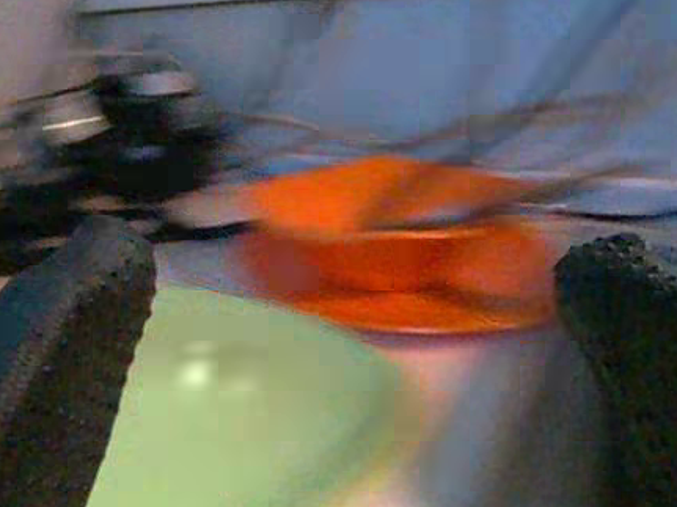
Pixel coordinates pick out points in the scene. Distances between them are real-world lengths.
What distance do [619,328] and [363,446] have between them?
0.201 meters

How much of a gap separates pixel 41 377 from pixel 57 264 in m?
0.021

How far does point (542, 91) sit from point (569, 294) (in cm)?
47.1

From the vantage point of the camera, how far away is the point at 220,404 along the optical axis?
1.047 feet

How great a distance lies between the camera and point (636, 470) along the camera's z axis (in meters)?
0.084

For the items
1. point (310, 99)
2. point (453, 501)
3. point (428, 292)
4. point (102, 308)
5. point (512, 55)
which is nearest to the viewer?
point (102, 308)

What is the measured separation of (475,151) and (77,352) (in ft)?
1.758

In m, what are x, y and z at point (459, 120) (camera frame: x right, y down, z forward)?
(0.109, -0.122, 0.563)

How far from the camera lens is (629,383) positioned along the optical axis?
8.5cm

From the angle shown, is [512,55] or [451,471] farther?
[512,55]

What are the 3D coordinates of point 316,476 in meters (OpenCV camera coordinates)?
(-0.009, 0.090, 0.260)

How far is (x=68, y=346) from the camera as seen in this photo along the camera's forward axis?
0.068 meters

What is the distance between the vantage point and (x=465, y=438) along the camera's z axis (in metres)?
0.294

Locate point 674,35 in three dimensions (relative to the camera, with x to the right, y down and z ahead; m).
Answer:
(0.256, -0.167, 0.471)

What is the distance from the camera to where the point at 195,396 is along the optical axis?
1.071 ft

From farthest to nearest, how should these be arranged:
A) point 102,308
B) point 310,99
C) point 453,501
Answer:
point 310,99
point 453,501
point 102,308

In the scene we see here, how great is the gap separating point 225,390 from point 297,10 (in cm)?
41.9

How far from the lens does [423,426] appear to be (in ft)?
0.995

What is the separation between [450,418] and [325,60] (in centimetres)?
41.6

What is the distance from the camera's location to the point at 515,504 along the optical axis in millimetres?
255

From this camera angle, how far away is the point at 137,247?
91 mm

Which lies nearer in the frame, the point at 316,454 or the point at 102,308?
the point at 102,308

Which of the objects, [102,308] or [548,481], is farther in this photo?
[548,481]
